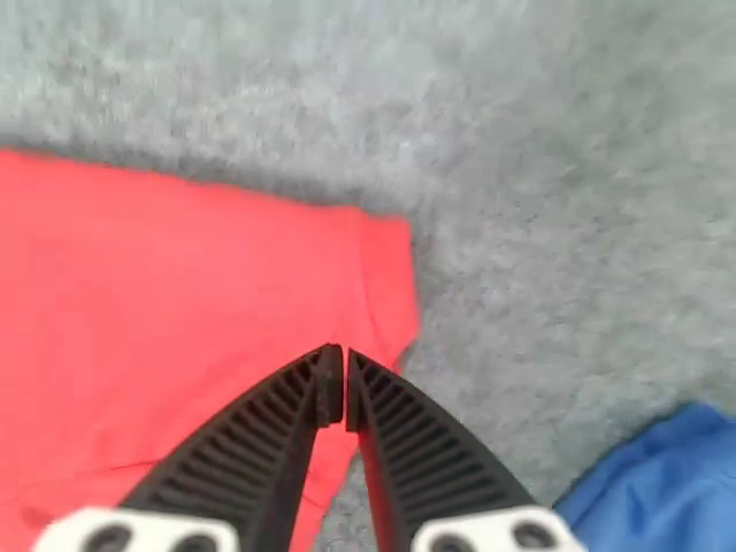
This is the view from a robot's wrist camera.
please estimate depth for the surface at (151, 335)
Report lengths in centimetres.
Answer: 21.2 cm
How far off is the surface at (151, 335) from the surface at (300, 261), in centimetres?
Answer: 6.8 cm
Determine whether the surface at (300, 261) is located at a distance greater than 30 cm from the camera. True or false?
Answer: false
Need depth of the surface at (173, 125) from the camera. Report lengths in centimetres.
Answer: 20.2 cm
